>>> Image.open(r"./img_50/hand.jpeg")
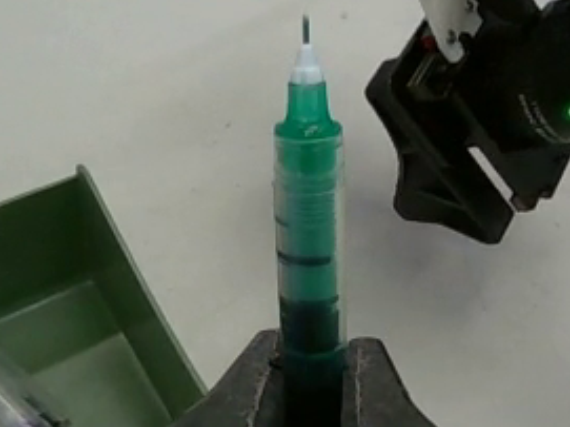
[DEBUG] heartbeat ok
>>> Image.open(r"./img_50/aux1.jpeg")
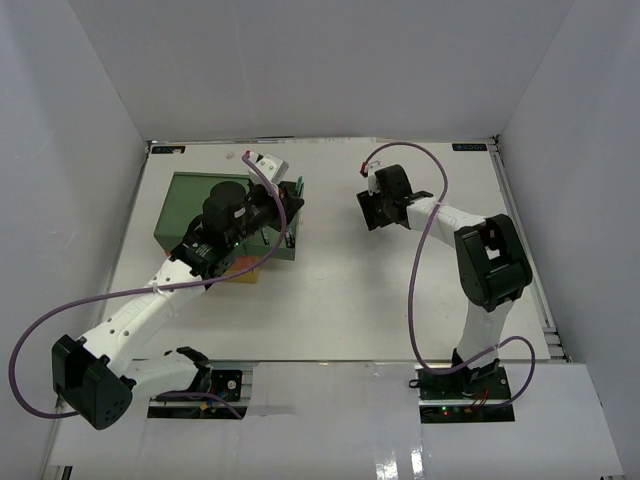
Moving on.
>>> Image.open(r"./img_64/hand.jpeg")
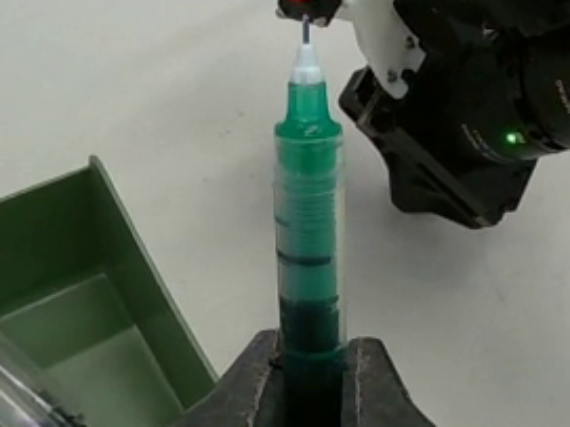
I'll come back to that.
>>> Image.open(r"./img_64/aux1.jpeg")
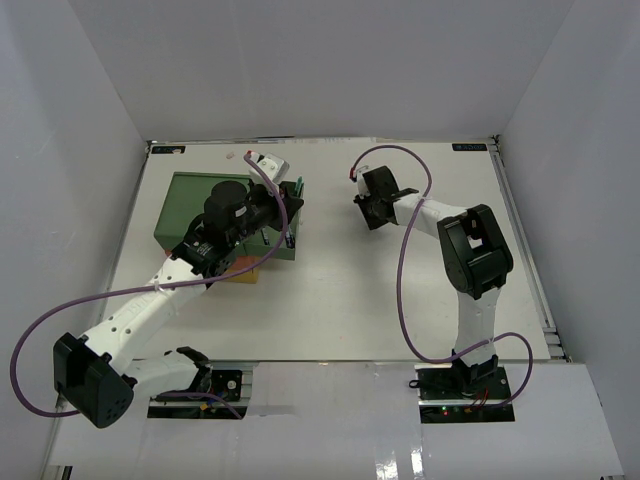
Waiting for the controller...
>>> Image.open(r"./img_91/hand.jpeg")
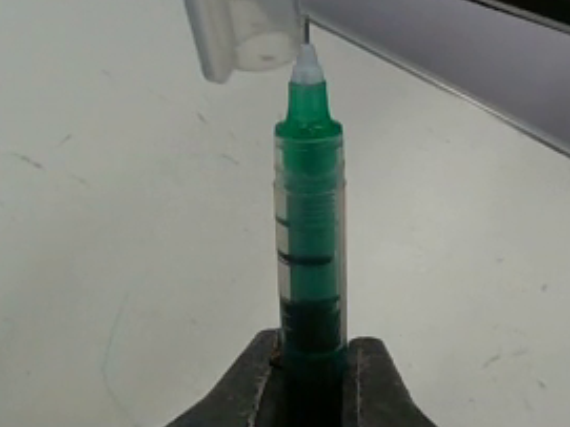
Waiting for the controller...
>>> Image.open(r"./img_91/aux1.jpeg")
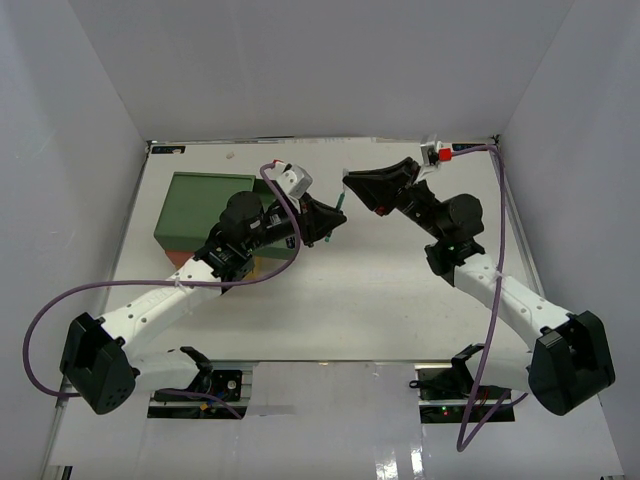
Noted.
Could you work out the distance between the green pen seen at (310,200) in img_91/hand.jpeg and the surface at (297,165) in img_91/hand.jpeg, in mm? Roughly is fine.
5
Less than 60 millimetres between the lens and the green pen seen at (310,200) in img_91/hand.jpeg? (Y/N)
N
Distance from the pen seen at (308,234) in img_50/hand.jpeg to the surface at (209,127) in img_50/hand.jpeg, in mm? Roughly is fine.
411
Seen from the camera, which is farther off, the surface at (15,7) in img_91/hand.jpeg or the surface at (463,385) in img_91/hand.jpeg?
surface at (15,7) in img_91/hand.jpeg
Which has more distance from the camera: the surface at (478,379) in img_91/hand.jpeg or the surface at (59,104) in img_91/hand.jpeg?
surface at (59,104) in img_91/hand.jpeg
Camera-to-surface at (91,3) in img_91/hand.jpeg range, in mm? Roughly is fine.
682
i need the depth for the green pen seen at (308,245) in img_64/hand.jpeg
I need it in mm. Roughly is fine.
115
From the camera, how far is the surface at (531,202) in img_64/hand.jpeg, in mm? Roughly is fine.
494
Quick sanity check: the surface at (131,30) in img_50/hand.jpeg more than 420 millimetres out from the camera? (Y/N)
Y
